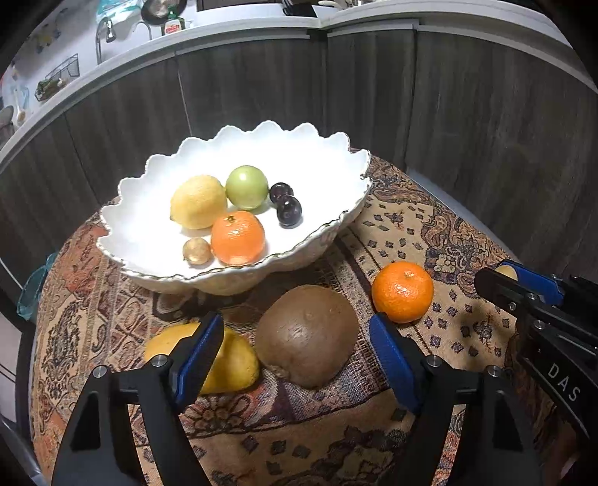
Between the green fruit located at (x=246, y=186) and the small tan fruit located at (x=196, y=250), the one lying at greater depth is the green fruit.
The scene depth at the brown kiwi located at (x=307, y=334) is 110 millimeters.
With the yellow mango located at (x=232, y=362) set to zero depth, the lemon located at (x=197, y=202) sits at 79 millimeters.
The z-distance from the camera to the point at (x=433, y=205) is 250 millimeters.
Checking the mandarin located at (x=238, y=237) against the point at (x=418, y=217), the one with less depth is the mandarin located at (x=238, y=237).
Going straight from the small tan fruit located at (x=196, y=250) to the lemon located at (x=197, y=202) covers 48 millimeters.
Between the white scalloped bowl located at (x=329, y=232) and the point at (x=465, y=114), the lens is nearest to the white scalloped bowl located at (x=329, y=232).
